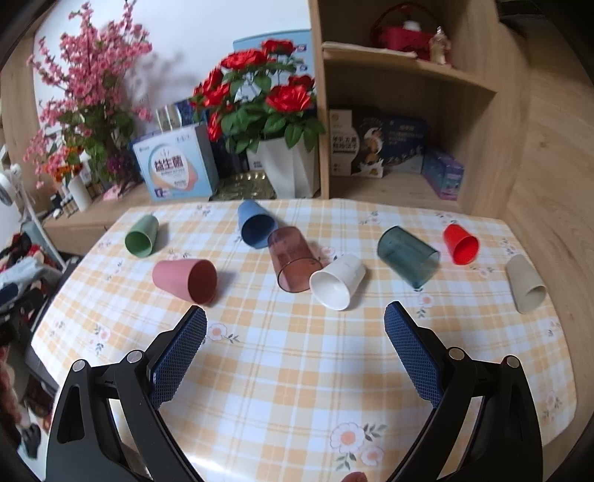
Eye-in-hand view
<question>Range to the point at (244, 85) in centimeters? A rough figure will do.</question>
<answer>43</answer>
<question>Out of the point at (201, 251) and the point at (455, 290), which one is the farther away?</question>
<answer>point at (201, 251)</answer>
<question>If I drew a straight line from the point at (480, 257) to the point at (455, 290), how long would it be in centimeters? A rough figure will do.</question>
<answer>14</answer>
<question>Work out how far the point at (234, 307) is from the camera's viewpoint. In centimeters, please. A rough figure will do.</question>
<answer>34</answer>
<question>The point at (396, 197) is how far from the point at (329, 239) in centimeters? A rough figure will do.</question>
<answer>30</answer>
<question>From where this photo was taken, how far away is the point at (480, 257) in centimeters? A rough figure will do.</question>
<answer>36</answer>
